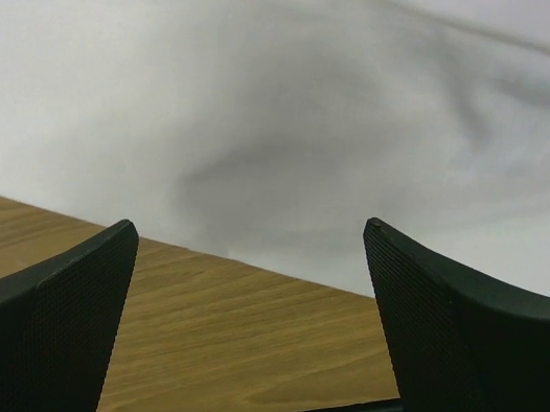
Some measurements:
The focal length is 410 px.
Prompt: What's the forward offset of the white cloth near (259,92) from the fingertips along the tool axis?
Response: 4.2 cm

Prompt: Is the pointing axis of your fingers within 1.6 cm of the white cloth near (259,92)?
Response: no

